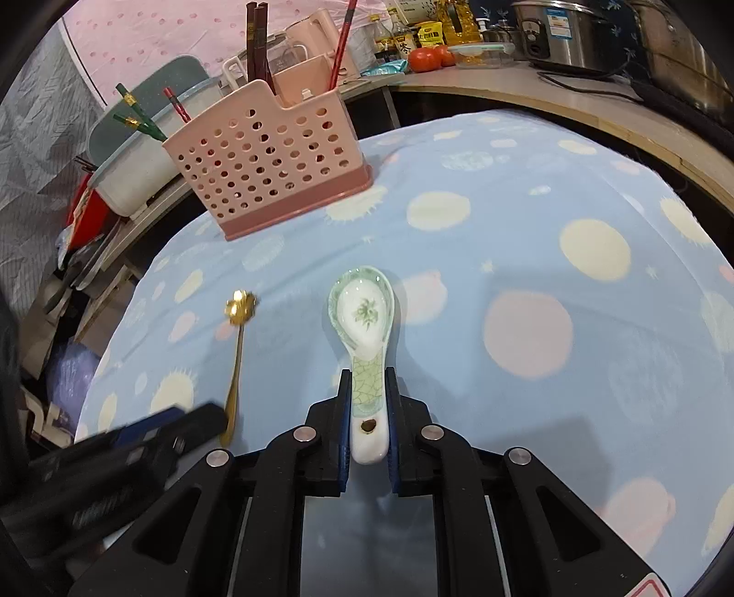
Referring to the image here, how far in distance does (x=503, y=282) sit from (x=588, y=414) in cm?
8.4

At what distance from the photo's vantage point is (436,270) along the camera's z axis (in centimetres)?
16.7

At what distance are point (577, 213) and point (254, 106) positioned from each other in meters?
0.272

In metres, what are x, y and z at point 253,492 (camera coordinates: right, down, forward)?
(-0.032, 0.050, 0.061)

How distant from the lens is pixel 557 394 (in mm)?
100

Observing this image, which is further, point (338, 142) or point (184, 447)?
point (338, 142)

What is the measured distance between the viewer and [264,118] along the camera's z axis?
0.197 m

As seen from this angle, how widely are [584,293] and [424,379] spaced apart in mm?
100

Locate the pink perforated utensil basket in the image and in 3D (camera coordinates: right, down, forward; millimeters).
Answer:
(266, 161), at (-97, -140, 231)

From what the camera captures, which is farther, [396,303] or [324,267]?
[324,267]

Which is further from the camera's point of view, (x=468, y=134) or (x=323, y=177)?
(x=468, y=134)

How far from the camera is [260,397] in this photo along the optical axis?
15.1 cm

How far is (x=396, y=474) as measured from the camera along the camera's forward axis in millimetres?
67

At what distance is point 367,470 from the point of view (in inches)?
4.29

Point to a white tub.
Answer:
(133, 170)

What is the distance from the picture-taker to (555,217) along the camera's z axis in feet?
0.525

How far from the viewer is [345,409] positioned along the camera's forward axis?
0.305 feet

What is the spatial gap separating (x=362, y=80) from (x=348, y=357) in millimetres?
700

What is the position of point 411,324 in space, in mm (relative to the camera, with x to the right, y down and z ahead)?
(22, 8, 149)
